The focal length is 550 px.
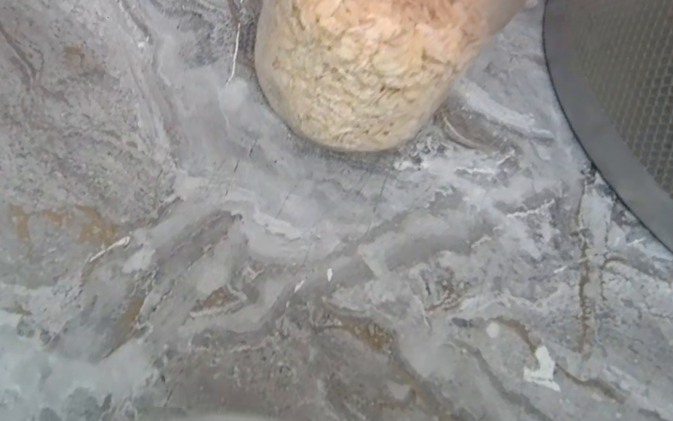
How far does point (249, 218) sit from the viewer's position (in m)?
0.198

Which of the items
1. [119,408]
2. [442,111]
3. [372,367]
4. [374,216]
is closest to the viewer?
[119,408]

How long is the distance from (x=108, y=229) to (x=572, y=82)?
0.206 meters

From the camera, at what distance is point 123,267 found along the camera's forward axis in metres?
0.175

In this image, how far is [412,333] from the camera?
7.86 inches

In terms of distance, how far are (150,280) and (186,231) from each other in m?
0.021

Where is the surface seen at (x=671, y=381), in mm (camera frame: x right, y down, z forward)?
(111, 54, 224)

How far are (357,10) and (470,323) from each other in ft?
0.360

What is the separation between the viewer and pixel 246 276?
0.618ft

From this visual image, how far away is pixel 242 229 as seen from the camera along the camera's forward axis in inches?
7.69

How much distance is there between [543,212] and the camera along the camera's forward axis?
0.783ft

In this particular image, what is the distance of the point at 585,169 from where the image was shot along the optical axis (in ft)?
0.836

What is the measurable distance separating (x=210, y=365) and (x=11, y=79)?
125 mm

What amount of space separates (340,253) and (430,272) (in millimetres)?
34

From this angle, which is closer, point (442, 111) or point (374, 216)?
point (374, 216)

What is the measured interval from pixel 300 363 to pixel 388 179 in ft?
0.252

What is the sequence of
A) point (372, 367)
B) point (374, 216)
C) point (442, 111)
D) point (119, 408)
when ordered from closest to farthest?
point (119, 408), point (372, 367), point (374, 216), point (442, 111)

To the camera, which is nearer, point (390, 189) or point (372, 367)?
point (372, 367)

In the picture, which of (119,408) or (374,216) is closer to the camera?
(119,408)

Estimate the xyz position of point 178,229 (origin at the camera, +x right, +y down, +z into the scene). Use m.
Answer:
(-0.056, 0.006, 0.187)

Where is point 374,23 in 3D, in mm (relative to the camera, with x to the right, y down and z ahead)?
(9, -49, 157)

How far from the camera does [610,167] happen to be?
0.253 metres

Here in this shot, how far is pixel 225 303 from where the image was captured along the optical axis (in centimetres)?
18.2
